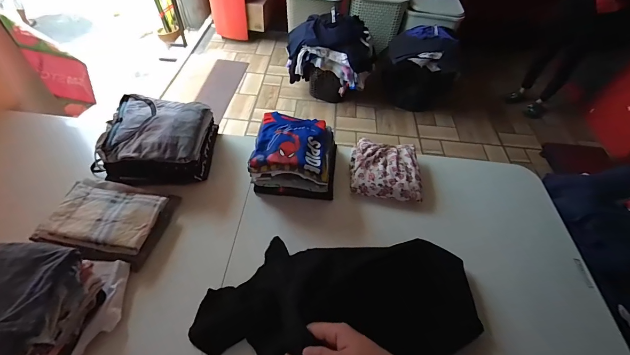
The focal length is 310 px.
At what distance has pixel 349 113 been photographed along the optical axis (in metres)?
2.316

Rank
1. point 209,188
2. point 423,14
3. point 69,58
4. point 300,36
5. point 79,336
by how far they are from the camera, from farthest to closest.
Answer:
point 423,14 → point 300,36 → point 69,58 → point 209,188 → point 79,336

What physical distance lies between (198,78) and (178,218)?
1.933 m

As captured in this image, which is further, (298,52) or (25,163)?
(298,52)

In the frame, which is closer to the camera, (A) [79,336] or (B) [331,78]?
(A) [79,336]

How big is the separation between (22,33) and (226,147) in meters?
0.932

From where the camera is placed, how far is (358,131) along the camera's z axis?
2.166 m

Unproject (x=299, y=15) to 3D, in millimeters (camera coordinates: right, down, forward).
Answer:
(-119, -1218, 2298)

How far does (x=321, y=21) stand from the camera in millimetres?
1973

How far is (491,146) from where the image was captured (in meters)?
2.130

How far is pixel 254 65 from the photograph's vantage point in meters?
2.533

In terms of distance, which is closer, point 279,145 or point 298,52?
point 279,145

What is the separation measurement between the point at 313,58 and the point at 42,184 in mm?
1536

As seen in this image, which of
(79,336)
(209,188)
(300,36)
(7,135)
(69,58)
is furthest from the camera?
(300,36)

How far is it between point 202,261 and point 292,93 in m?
1.792

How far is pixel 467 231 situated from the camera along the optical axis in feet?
3.296

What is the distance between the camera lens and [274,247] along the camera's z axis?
745mm

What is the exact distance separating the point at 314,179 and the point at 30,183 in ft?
3.338

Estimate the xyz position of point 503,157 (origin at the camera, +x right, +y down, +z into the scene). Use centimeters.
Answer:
(130.7, -14.2, 212.4)

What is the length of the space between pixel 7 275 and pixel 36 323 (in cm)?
11.6

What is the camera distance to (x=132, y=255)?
70.9cm

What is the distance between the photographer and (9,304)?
1.700 ft

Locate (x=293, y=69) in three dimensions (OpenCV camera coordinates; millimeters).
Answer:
(-148, -758, 2154)
